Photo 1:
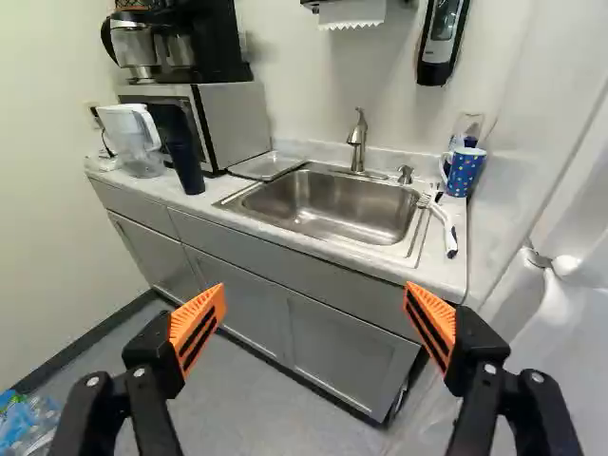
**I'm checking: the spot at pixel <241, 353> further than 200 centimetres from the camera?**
no

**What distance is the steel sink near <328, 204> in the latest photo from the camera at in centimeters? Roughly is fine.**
approx. 97 centimetres

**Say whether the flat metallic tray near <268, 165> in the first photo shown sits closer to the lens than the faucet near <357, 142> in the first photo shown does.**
no

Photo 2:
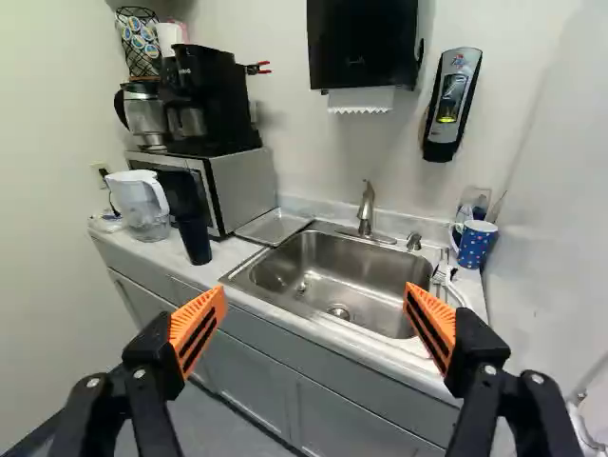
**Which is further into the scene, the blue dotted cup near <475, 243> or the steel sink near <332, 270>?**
the steel sink

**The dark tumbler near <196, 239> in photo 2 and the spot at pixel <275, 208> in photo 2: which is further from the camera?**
the spot at pixel <275, 208> in photo 2

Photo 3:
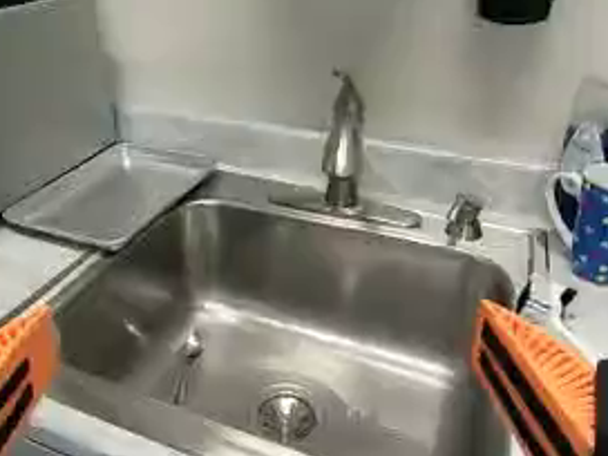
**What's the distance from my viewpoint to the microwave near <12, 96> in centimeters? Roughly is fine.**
approx. 76 centimetres

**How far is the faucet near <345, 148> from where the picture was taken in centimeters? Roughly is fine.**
approx. 79 centimetres

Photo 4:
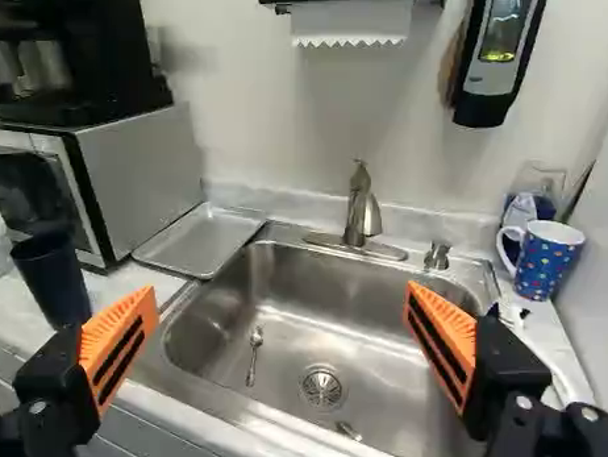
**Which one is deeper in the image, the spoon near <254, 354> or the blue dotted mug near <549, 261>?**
the spoon

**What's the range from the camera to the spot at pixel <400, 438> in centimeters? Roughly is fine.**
approx. 61 centimetres

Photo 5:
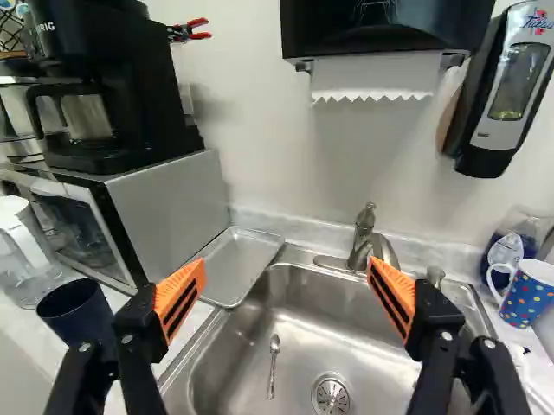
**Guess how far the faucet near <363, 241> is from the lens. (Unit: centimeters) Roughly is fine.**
approx. 49 centimetres

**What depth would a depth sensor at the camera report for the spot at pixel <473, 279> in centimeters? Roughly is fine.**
approx. 56 centimetres

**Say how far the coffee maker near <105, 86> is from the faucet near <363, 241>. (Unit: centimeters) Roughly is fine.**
approx. 66 centimetres

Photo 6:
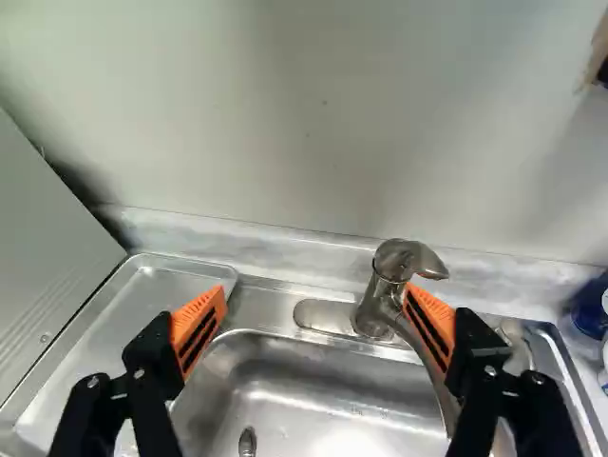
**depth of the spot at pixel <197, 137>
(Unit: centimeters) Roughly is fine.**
approx. 32 centimetres

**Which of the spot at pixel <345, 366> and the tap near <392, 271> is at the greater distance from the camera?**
the spot at pixel <345, 366>

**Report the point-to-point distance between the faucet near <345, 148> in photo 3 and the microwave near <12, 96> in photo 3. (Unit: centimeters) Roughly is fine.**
approx. 51 centimetres

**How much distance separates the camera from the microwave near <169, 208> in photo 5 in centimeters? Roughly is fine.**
approx. 53 centimetres

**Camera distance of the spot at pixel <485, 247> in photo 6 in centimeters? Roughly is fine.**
approx. 36 centimetres

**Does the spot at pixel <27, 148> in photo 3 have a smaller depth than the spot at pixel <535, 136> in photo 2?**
no

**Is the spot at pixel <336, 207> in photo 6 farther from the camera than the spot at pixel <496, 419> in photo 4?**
yes

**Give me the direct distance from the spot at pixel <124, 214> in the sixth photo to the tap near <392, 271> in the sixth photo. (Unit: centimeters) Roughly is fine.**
approx. 50 centimetres

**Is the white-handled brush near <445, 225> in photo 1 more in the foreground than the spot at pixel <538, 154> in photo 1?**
no

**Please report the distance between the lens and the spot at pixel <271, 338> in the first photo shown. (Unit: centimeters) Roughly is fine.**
approx. 93 centimetres

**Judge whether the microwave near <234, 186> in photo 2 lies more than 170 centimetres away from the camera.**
no

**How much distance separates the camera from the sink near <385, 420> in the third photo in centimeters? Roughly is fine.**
approx. 77 centimetres

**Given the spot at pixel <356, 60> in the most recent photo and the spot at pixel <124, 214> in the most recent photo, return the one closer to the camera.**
the spot at pixel <356, 60> in the most recent photo

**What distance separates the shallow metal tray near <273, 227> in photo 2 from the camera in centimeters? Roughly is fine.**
approx. 98 centimetres

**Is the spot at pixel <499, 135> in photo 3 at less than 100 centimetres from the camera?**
yes

